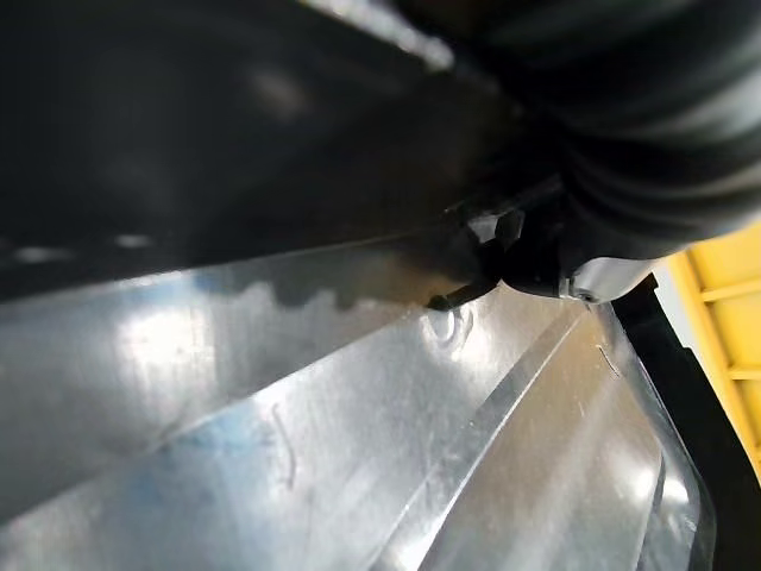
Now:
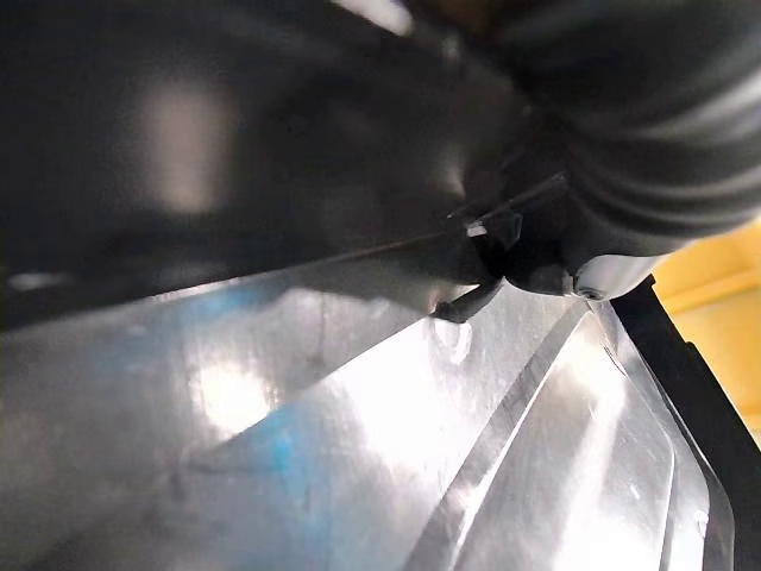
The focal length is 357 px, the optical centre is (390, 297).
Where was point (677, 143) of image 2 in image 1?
on the gripper
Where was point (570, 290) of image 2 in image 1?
on the gripper
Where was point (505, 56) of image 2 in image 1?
on the gripper
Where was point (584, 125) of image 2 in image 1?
on the gripper
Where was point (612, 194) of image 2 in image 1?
on the gripper
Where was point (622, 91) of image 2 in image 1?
on the gripper
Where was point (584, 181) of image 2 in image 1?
on the gripper
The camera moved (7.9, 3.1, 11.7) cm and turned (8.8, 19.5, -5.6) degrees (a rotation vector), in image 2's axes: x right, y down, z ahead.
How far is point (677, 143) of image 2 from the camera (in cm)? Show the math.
In image 1: it moves with the camera, so can't triangulate
Depth ≈ 4.1 cm
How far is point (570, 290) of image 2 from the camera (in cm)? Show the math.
In image 1: it moves with the camera, so can't triangulate
Depth ≈ 8.7 cm
